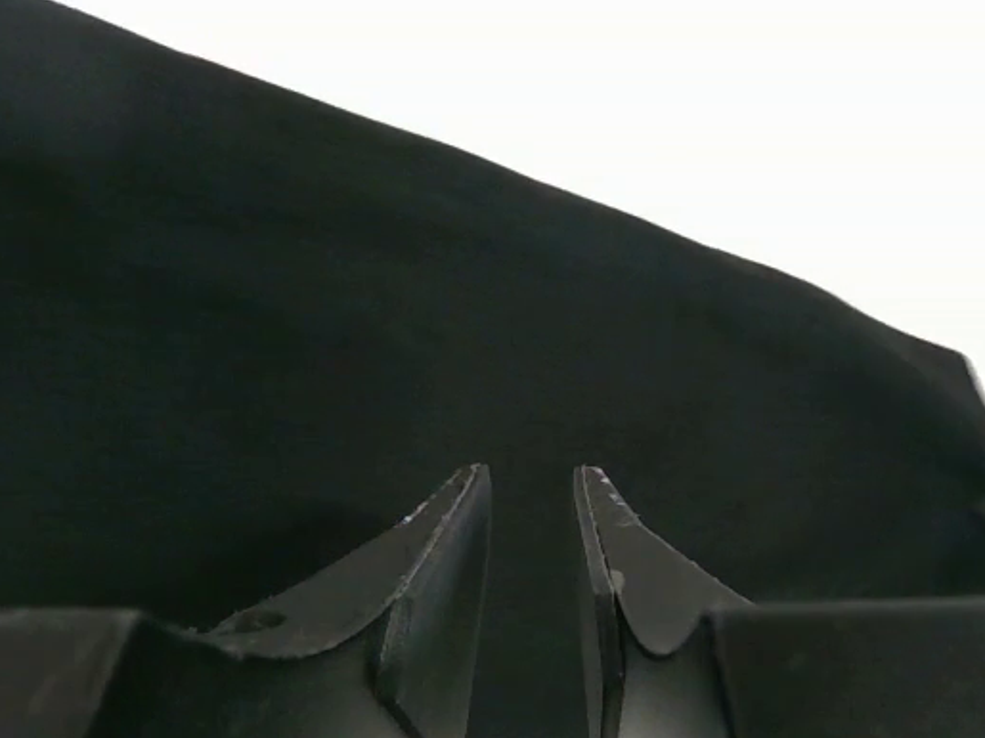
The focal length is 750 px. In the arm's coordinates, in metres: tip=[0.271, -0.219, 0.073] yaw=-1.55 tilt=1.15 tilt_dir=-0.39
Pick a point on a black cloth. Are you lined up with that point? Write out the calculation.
Black cloth: pixel (255, 308)
Going straight down, the gripper lands at: (396, 484)
Gap right in the picture ≈ -0.036 m
Gap up in the picture ≈ 0.041 m
Picture right, in the arm's axes = (cos(yaw), sin(yaw)) = (cos(-1.55), sin(-1.55)) = (0.021, -1.000)
Picture up, in the arm's axes = (-sin(yaw), cos(yaw)) = (1.000, 0.021)
Move = gap right · picture right + gap up · picture up = -0.036 · (0.021, -1.000) + 0.041 · (1.000, 0.021) = (0.040, 0.037) m
New position = tip + move = (0.271, -0.219) + (0.040, 0.037) = (0.311, -0.182) m
Length of the move = √(0.040² + 0.037²) = 0.054 m
Lined up (within 0.02 m)? 0.054 ≥ 0.02, so no
